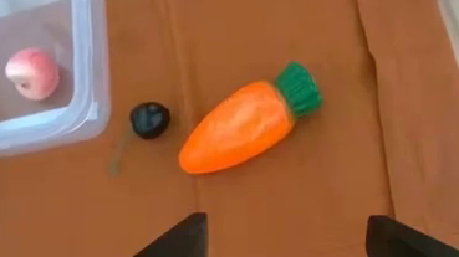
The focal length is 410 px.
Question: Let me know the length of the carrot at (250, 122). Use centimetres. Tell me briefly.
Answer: My estimate is 9.2 cm.

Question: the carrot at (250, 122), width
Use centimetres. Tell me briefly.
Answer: About 3.7 cm, judging by the image.

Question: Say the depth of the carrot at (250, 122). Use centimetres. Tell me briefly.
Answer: Depth: 23.0 cm.

